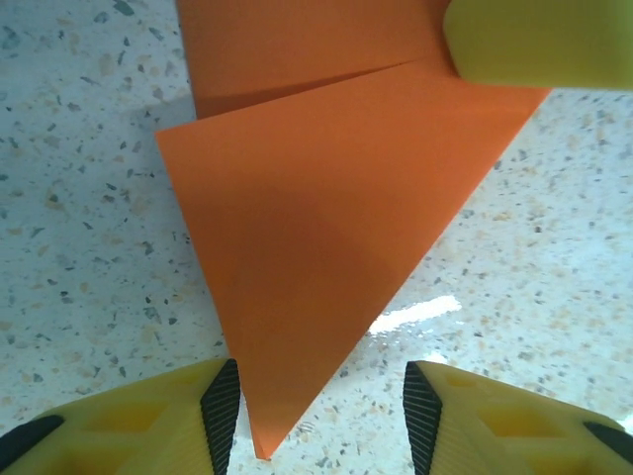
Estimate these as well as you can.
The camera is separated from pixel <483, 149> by 10.8 cm.
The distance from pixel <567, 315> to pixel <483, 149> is 7.3 cm.
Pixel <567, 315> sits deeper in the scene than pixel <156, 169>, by 3.4 cm.
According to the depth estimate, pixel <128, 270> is 10.3 cm from the camera.
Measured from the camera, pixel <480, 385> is 7.5 cm away.
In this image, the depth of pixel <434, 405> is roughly 7.1 cm.
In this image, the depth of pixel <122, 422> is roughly 6.9 cm.
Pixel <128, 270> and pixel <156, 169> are 2.8 cm apart.
